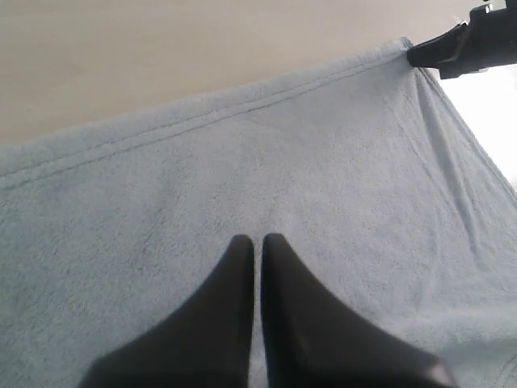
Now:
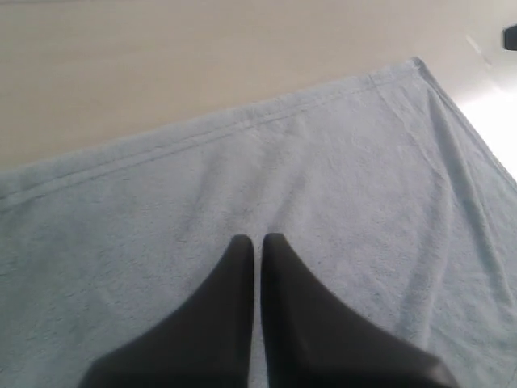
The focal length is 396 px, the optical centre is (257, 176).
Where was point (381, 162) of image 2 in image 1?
[371, 157]
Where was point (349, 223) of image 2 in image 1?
[339, 229]
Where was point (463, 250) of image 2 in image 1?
[455, 253]
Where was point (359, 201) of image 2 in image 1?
[349, 203]
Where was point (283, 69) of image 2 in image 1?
[263, 49]
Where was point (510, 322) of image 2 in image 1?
[503, 328]
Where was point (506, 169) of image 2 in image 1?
[492, 160]
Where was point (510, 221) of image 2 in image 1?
[498, 217]
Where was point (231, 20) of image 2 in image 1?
out of view
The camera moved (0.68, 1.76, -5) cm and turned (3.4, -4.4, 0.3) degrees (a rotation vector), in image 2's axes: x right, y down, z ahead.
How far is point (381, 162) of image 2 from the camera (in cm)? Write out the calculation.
Same point in image 1: (371, 157)
Lens distortion: small
With the camera's turn undone = (371, 157) rotated by (-3.4, 4.4, -0.3) degrees = (405, 180)
Shift in x = 405 − 381 = 24 px
Pixels from centre = 405 − 257 = 148 px
Depth = (focal length × move right − pixels from centre × move ahead) / shift = (396 × 0.68 − 148 × (-5)) / 24 = (269.28 − (-740)) / 24 = 1009.28 / 24 = 42.1 cm
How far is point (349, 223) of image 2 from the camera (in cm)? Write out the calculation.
Same point in image 1: (339, 229)
Lens distortion: small
With the camera's turn undone = (339, 229) rotated by (-3.4, 4.4, -0.3) degrees = (373, 254)
Shift in y = 254 − 223 = 31 px
Pixels from centre = 254 − 176 = 78 px
Depth = (focal length × move down − pixels from centre × move ahead) / shift = (396 × 1.76 − 78 × (-5)) / 31 = (696.96 − (-390)) / 31 = 1086.96 / 31 = 35.1 cm
